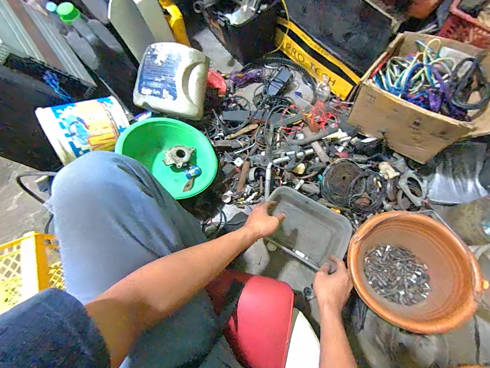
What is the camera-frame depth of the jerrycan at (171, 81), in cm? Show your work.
Edges: (137, 71), (206, 86)
Real span across the line of sight ≈ 22.9 cm
Span in the image = sqrt((206 - 137)^2 + (86 - 71)^2) = 71 px
Focal length ≈ 220 px
Distance = focal length * real span / span in the image = 220 * 22.9 / 71 = 71.0 cm
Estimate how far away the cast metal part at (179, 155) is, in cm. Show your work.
Edges: (164, 152), (193, 152)
Real span across the line of sight ≈ 9.8 cm
Span in the image = 193 - 164 = 29 px
Distance = focal length * real span / span in the image = 220 * 9.8 / 29 = 74.3 cm
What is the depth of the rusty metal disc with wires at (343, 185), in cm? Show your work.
Edges: (351, 160), (328, 202)
Real span across the line of sight ≈ 14.2 cm
Span in the image = sqrt((351 - 328)^2 + (202 - 160)^2) = 48 px
Distance = focal length * real span / span in the image = 220 * 14.2 / 48 = 65.1 cm
